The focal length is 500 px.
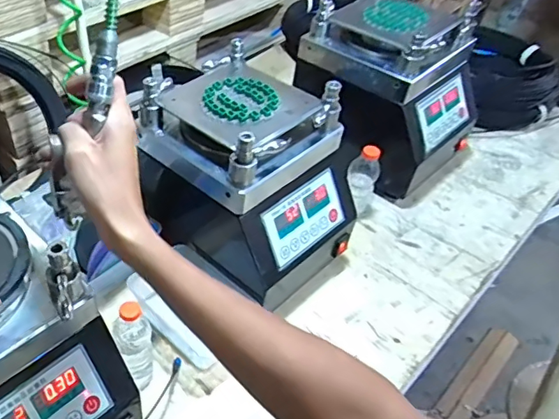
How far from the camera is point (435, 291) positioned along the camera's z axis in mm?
863

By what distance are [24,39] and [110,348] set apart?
0.666 metres

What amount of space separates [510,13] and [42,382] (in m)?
2.075

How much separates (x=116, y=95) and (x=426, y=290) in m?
0.616

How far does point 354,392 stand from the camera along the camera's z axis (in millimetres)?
391

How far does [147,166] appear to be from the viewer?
79.4 cm

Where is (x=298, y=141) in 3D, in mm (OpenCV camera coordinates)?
(19, -92, 722)

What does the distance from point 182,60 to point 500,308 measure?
1.278 metres

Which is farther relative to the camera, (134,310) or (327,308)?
(327,308)

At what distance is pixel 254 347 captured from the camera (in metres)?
0.389

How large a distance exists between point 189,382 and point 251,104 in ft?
1.273

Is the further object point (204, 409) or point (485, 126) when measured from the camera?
point (485, 126)

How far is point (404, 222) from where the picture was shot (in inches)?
38.17

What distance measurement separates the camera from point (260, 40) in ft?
4.791

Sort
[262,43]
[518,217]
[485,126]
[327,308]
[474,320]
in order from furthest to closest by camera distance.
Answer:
[474,320] → [262,43] → [485,126] → [518,217] → [327,308]

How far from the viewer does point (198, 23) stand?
4.049ft

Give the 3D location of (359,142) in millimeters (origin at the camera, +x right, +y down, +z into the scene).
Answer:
(147, -131, 1069)

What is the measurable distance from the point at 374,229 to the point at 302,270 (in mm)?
188

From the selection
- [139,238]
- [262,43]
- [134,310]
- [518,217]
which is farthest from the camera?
[262,43]

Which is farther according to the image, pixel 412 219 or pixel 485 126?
pixel 485 126

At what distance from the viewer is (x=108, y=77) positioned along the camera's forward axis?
39.8 cm

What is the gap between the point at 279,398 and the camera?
1.309 ft

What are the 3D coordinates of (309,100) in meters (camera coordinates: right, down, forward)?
(0.034, -0.148, 0.720)
